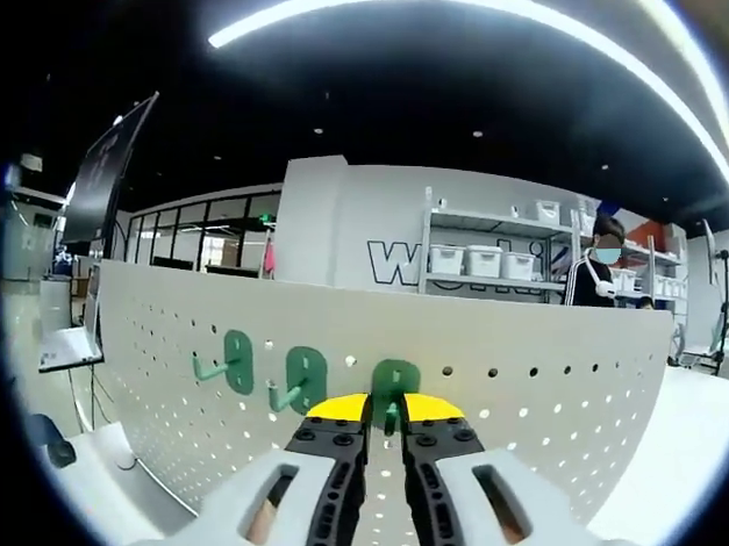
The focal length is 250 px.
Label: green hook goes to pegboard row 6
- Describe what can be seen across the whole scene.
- A gripper with yellow-tipped jaws reaches toward a row of green hooks on a pale perforated board. Behind the board is a room with a black ceiling, white walls and metal shelves holding white bins. A person in dark clothing is near the shelves on the right.
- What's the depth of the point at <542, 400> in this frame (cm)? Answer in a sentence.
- From the viewpoint of this photo, the point at <542, 400> is 10.1 centimeters away.
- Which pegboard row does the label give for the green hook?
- The label gives row 6 for the green hook.
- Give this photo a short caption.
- Gripper at green pegboard hooks
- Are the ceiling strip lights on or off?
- The ceiling strip lights are on.
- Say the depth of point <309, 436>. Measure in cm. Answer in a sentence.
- Point <309, 436> has a depth from the camera of 6.5 centimeters.
